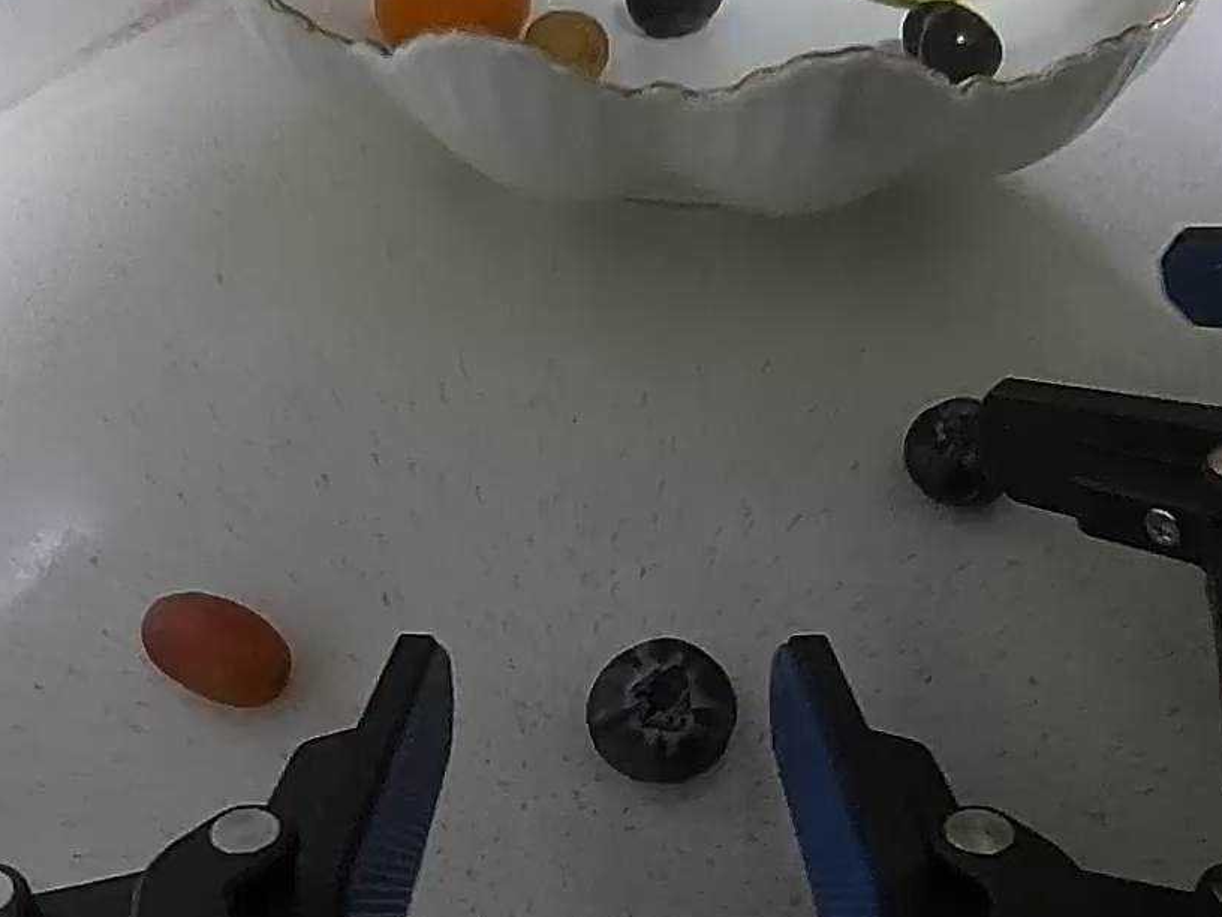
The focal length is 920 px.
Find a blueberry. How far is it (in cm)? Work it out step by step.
Location: (661, 706)
Edge pixels: (595, 678), (728, 745)
Apparent size = sqrt((728 - 595)**2 + (745 - 678)**2) = 149 px
True size ~ 2.2 cm
Distance from the camera = focal length * true size / apparent size = 920 * 2.2 / 149 = 13.6 cm
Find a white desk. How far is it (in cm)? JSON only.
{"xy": [21, 336], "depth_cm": 20.3}
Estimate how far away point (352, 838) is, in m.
0.072
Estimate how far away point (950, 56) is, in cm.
22.4
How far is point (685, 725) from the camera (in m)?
0.128
